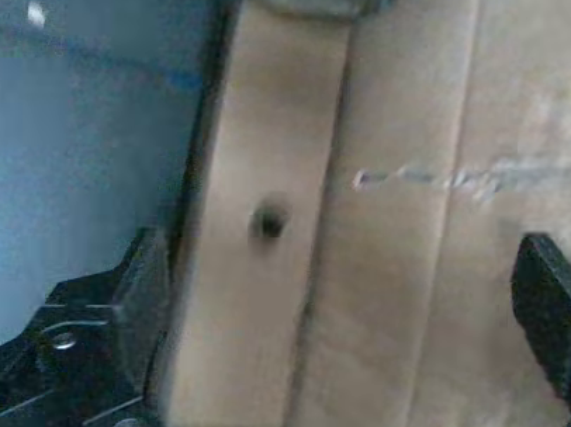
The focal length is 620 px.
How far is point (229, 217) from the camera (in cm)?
26.3
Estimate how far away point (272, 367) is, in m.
0.275
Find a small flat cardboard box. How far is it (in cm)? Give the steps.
Position in the image: (258, 284)
Edges: (194, 218), (315, 238)
Apparent size = sqrt((315 - 194)**2 + (238 - 218)**2) = 123 px
True size ~ 5.4 cm
Depth = focal length * true size / apparent size = 620 * 5.4 / 123 = 27.2 cm
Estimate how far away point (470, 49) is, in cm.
19.7
